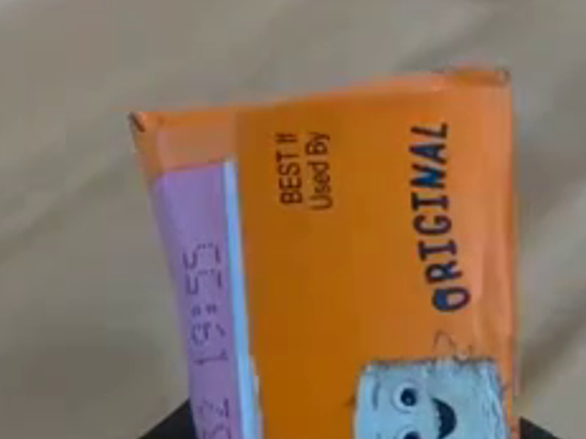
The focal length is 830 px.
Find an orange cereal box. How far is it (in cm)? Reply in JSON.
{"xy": [328, 194], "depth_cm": 7.6}
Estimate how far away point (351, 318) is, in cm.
7.5
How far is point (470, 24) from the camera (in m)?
0.340
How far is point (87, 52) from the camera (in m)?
0.276
